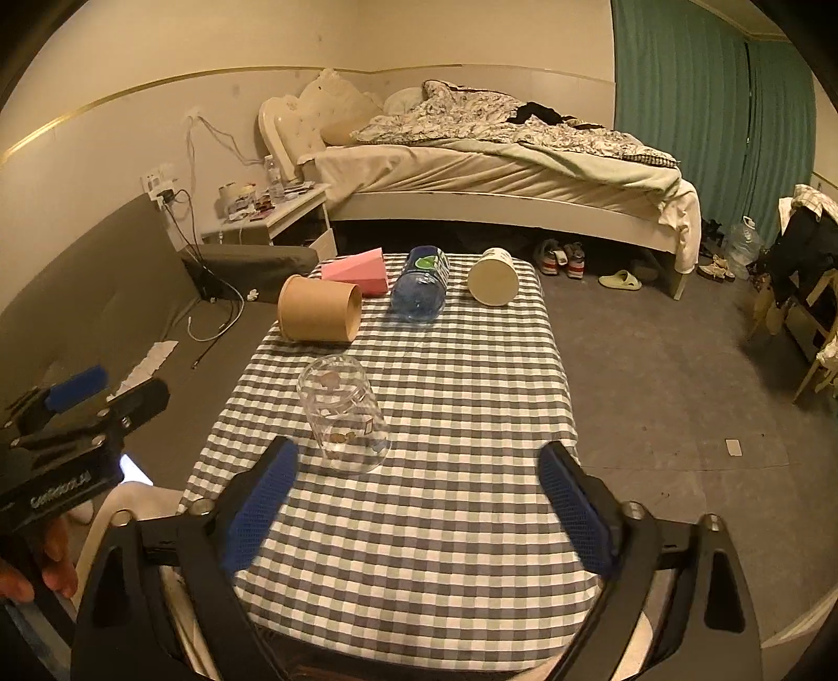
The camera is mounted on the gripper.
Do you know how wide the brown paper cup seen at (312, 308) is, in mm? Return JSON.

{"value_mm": 75}

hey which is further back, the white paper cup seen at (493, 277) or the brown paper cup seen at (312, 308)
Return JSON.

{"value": "white paper cup"}

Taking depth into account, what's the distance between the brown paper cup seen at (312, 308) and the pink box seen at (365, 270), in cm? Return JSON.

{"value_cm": 12.2}

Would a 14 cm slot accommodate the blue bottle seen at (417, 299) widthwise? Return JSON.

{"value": true}

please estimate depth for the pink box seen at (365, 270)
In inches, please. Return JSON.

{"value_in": 17.9}

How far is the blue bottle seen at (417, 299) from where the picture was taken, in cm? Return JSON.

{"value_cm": 41.0}

